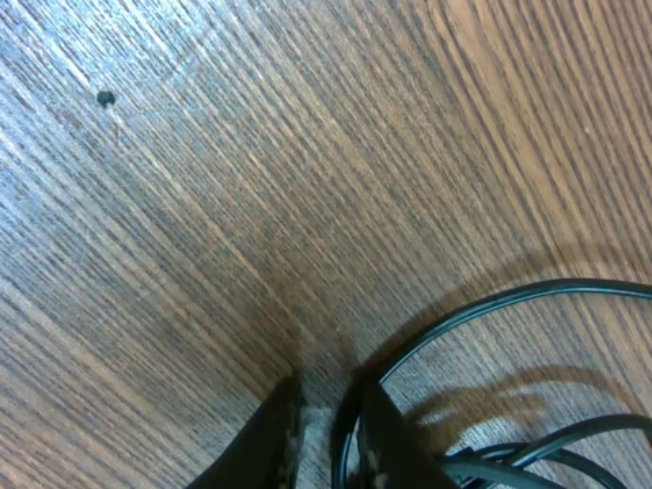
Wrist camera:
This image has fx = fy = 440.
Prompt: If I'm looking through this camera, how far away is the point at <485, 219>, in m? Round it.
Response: 0.10 m.

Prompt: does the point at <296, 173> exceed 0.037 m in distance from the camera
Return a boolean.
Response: True

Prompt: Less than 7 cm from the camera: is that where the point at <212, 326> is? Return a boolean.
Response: False

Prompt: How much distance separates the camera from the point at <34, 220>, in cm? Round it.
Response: 8 cm.

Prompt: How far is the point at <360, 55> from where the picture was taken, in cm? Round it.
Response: 9 cm.

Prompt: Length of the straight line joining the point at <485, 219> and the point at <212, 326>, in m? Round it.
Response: 0.06 m.

